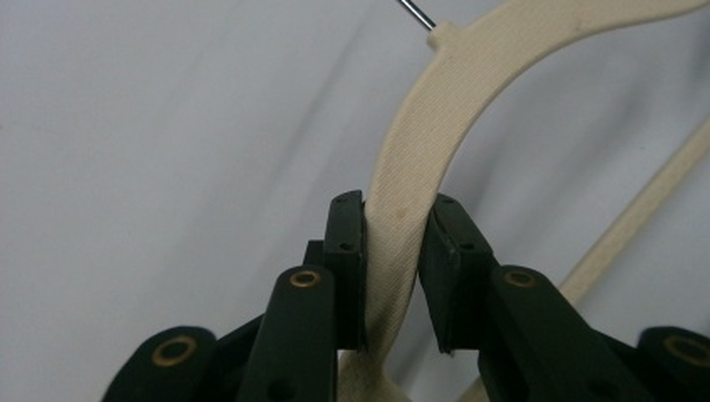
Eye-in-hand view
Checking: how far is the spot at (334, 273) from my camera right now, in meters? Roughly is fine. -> The spot at (334, 273) sits about 0.08 meters away.
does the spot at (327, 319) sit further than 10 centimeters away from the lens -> Nope
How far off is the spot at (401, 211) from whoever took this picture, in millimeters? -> I'd say 90 millimeters.
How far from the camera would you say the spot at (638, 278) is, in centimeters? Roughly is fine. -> Estimated at 12 centimeters.
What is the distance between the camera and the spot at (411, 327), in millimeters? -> I'd estimate 124 millimeters.
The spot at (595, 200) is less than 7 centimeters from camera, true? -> Nope
